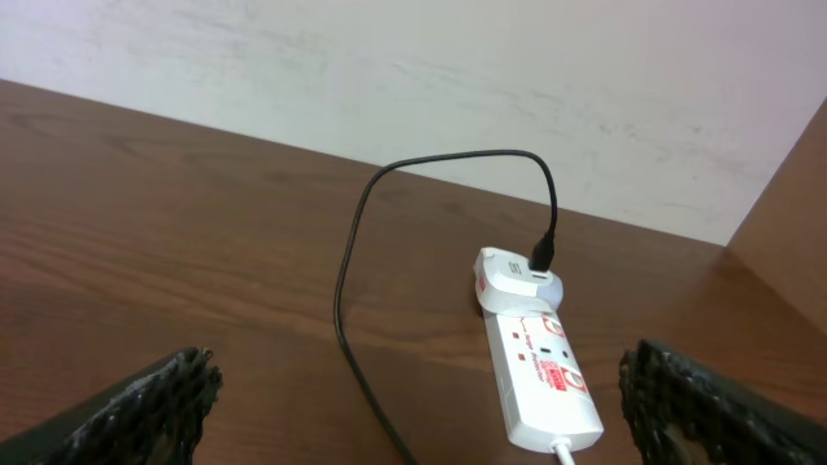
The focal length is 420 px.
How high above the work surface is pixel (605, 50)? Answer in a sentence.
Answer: It's 225 mm up.
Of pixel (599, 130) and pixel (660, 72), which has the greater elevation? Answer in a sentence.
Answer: Pixel (660, 72) is higher.
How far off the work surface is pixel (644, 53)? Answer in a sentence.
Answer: Its height is 234 mm.
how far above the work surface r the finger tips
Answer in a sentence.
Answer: The drop is 166 mm.
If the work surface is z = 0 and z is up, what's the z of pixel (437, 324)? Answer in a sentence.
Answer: Its height is 0 mm.
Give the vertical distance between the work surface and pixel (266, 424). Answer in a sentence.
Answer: Its height is 0 mm.
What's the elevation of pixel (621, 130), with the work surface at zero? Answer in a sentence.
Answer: Its height is 131 mm.
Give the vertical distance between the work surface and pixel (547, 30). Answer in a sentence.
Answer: Its height is 229 mm.
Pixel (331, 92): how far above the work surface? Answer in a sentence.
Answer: It's 90 mm up.
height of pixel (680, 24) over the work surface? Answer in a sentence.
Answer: Its height is 276 mm.
